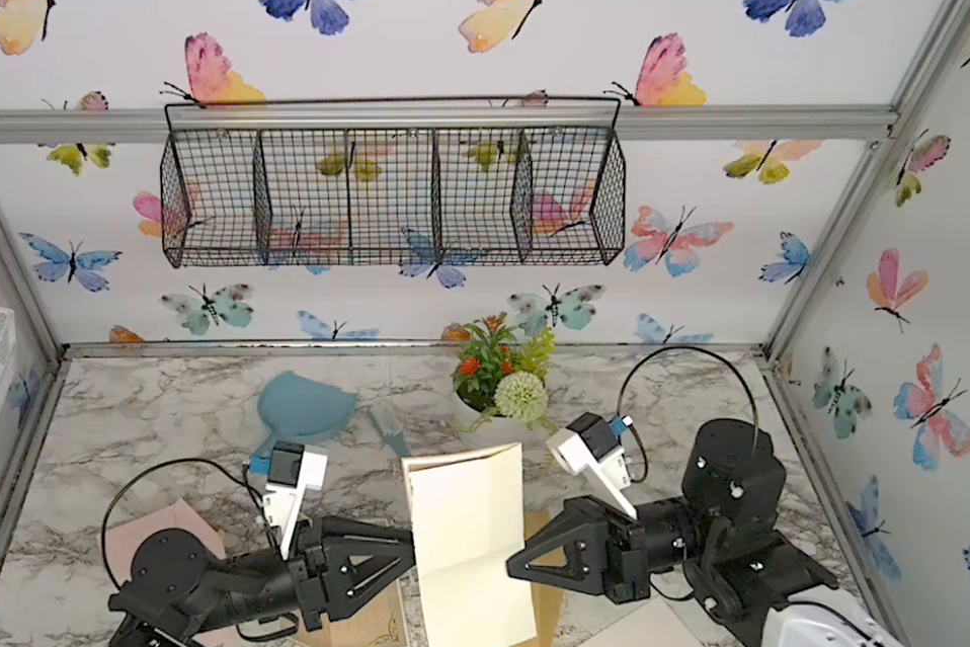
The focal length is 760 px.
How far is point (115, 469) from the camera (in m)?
1.098
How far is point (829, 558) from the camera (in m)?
1.000
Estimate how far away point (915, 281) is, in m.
0.958
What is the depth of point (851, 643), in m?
0.523
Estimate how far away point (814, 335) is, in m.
1.208
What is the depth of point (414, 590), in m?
0.624
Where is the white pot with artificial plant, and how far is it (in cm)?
(500, 371), 99.8 cm
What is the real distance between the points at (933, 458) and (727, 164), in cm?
45.2
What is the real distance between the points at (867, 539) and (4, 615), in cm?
115.3
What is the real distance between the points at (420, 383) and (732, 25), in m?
0.611
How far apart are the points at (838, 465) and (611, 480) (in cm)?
70.8
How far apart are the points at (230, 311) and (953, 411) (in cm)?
98.5
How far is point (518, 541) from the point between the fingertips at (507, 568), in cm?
2.7
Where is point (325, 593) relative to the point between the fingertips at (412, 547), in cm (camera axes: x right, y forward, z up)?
-7.1, -4.1, -3.1
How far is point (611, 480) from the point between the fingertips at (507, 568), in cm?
11.2
